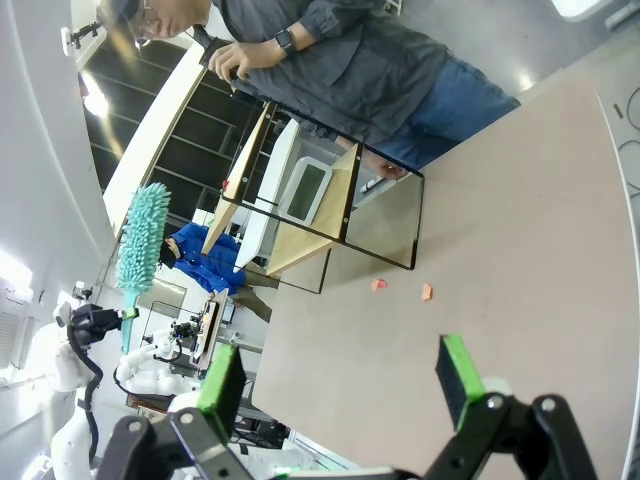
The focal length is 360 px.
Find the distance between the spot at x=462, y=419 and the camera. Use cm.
That's 9.4 cm.
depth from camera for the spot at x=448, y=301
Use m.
0.527 m or so.
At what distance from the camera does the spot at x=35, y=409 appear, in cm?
About 293.0 cm.
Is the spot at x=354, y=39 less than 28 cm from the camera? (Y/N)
N.
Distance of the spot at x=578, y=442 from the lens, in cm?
It's roughly 6.7 cm from the lens.
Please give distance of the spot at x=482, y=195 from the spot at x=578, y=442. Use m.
Estimated: 0.519 m.
